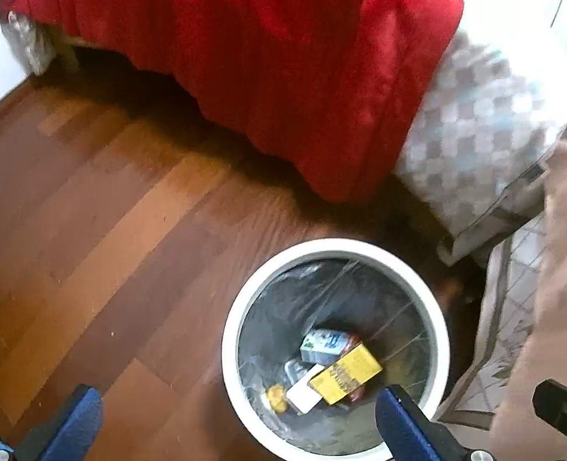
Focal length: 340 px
Q: What's nearer the camera in this picture, the point at (71,373) or the point at (46,431)?
A: The point at (46,431).
Q: How much farther than the point at (346,59) is the point at (320,164) from the camera (centimeters)?
A: 17.2 cm.
Q: How far off is the point at (307,73) from whoever took this picture (centimeters)?
A: 52.4 cm.
Q: Given 200 cm, is the point at (273,191) nearer the camera than that? Answer yes or no.
A: Yes.
